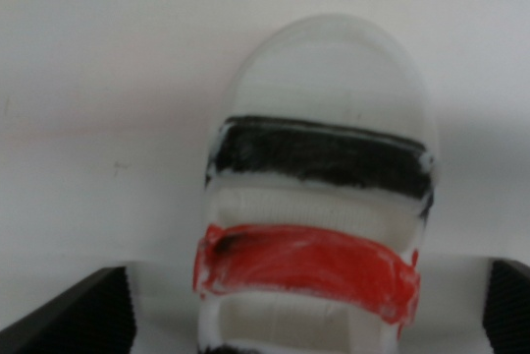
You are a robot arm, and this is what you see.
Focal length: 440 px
Am I, at my fingertips, closer than 30 mm to the shoe located at (320, 187)? Yes or no?

No

